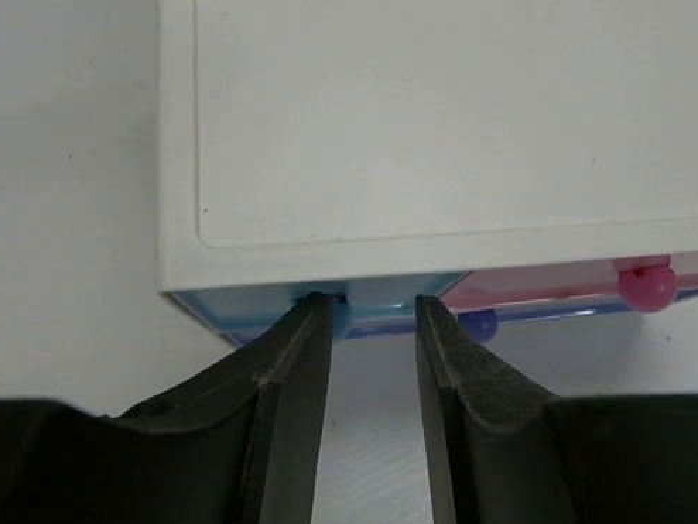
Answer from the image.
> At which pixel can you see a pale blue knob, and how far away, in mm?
(339, 312), 157 millimeters
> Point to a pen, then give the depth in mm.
I can't answer that: there isn't a pen in the photo.
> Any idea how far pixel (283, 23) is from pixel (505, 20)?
~64 millimeters
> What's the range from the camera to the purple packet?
I don't see the purple packet anywhere in the frame.
